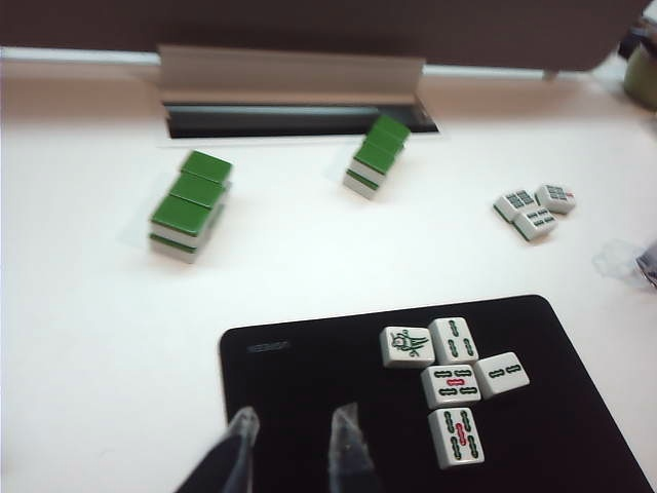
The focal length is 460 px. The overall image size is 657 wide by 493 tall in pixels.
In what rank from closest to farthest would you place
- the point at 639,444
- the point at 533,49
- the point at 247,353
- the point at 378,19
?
the point at 247,353
the point at 639,444
the point at 378,19
the point at 533,49

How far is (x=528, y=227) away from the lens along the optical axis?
586 mm

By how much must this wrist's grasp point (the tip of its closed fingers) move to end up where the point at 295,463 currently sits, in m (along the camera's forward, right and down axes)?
(0.267, -0.023, 0.129)

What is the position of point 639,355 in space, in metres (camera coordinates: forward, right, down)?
(0.518, 0.334, 0.120)

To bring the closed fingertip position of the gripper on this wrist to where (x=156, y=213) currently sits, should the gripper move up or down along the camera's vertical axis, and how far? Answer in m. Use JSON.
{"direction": "up", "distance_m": 0.069}

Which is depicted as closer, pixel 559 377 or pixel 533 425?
pixel 533 425

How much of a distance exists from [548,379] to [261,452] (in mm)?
290

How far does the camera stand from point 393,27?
25.19 inches

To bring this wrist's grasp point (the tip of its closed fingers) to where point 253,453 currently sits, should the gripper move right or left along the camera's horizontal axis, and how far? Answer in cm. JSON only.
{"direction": "left", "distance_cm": 5.5}

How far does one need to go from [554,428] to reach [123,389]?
378 millimetres

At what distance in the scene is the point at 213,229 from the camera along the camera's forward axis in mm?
485

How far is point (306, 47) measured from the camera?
62.7 centimetres

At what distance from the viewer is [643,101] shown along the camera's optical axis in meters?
0.920

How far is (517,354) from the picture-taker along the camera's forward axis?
478 mm

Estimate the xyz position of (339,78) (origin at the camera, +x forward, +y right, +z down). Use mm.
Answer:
(665, 3, -241)

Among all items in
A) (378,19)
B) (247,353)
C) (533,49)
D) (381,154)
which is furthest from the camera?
(533,49)

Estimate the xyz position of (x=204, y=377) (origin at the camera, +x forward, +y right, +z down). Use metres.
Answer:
(0.387, -0.110, 0.107)

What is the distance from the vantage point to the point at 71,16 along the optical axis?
20.37 inches

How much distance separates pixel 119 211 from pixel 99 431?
0.217m

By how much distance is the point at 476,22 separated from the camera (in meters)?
0.679

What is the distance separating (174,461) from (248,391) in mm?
74

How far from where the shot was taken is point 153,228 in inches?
16.75

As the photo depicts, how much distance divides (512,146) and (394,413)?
0.491m

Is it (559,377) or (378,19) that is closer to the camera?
(559,377)

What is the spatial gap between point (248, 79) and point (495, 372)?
47.1 cm

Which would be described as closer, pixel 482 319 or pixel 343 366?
pixel 343 366

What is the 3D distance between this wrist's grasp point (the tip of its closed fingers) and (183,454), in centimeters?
29.7
